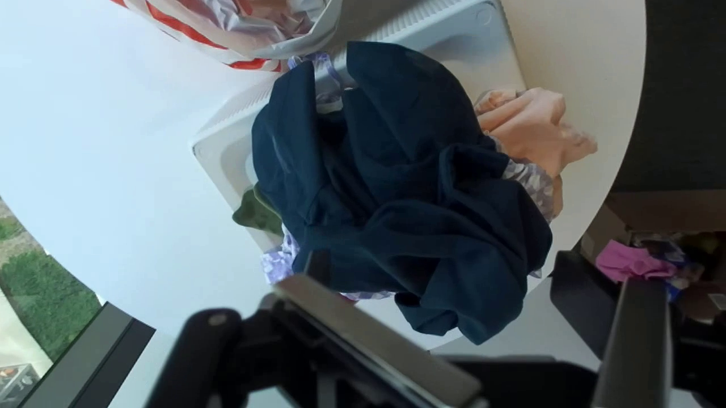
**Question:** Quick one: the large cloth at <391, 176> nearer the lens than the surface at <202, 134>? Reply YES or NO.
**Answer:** YES

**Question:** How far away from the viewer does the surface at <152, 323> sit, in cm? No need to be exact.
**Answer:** 83cm

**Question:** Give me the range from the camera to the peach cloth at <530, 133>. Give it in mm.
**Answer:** 398mm

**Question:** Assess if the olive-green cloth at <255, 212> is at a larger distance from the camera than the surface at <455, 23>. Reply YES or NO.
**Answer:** YES

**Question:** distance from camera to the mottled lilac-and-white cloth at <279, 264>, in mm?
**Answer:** 504mm

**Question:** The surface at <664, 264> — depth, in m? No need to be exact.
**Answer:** 1.27m

